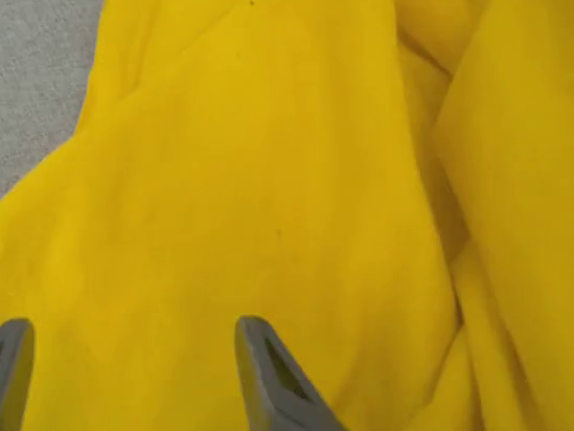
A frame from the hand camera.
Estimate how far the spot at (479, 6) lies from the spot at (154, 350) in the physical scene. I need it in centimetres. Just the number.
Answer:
14.6
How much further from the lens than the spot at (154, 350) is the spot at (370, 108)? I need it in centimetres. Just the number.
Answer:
4.4
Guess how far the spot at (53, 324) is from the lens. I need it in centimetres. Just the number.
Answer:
11.5
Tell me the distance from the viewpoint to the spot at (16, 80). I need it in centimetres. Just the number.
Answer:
16.0
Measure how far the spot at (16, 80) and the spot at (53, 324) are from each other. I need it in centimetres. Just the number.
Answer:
9.2
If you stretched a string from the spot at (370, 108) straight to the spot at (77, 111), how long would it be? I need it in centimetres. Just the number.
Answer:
9.0
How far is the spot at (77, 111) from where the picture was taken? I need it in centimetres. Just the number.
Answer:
15.9
